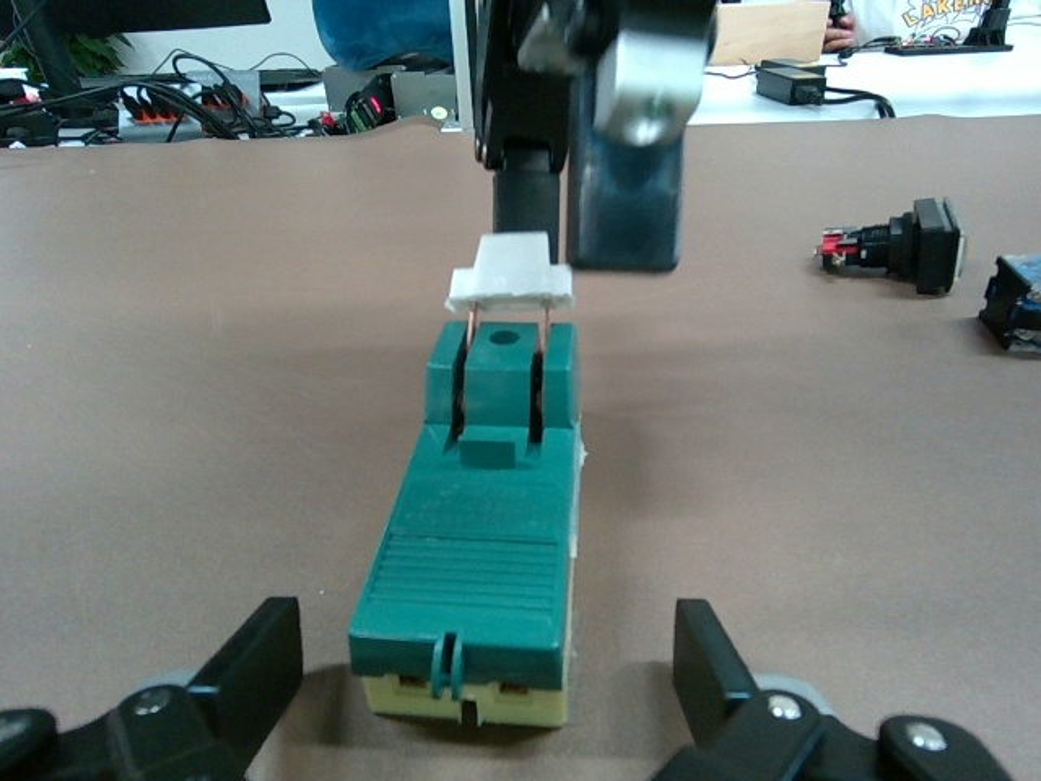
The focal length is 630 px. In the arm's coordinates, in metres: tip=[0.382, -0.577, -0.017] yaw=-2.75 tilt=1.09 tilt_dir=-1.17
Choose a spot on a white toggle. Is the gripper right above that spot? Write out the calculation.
White toggle: at (511, 274)
Where the gripper would land: (486, 635)
Error right in the picture ≈ 0.010 m
Error up in the picture ≈ 0.081 m
Picture right, in the arm's axes = (cos(yaw), sin(yaw)) = (cos(-2.75), sin(-2.75)) = (-0.924, -0.382)
Picture up, in the arm's axes = (-sin(yaw), cos(yaw)) = (0.382, -0.924)
Move = error right × picture right + error up × picture up = 0.010 × (-0.924, -0.382) + 0.081 × (0.382, -0.924) = (0.022, -0.079) m
Target = tip + move = (0.382, -0.577) + (0.022, -0.079) = (0.404, -0.656) m
Distance to move = √(0.022² + (-0.079)²) = 0.082 m
Lined up (within 0.02 m)? 0.082 ≥ 0.02, so no
